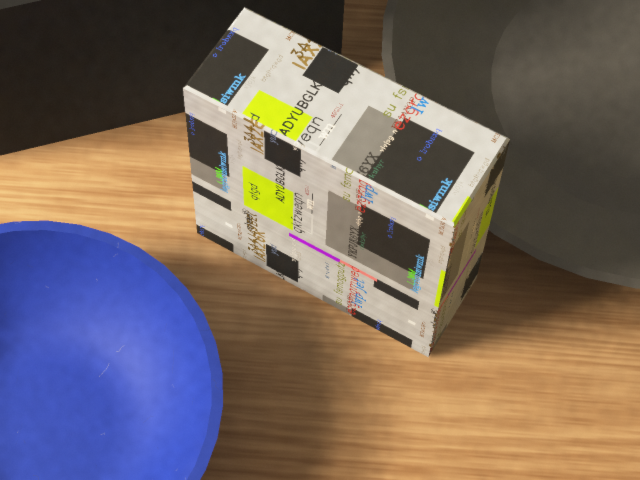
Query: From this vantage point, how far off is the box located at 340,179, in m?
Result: Roughly 0.391 metres
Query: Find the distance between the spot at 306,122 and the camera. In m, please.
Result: Roughly 0.392 metres
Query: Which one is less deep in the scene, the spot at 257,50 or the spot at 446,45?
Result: The spot at 257,50
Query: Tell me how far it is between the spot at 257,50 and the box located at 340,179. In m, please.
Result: Roughly 0.041 metres
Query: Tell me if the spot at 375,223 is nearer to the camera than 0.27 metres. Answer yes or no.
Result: No
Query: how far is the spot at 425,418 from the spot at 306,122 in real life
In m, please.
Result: Roughly 0.098 metres
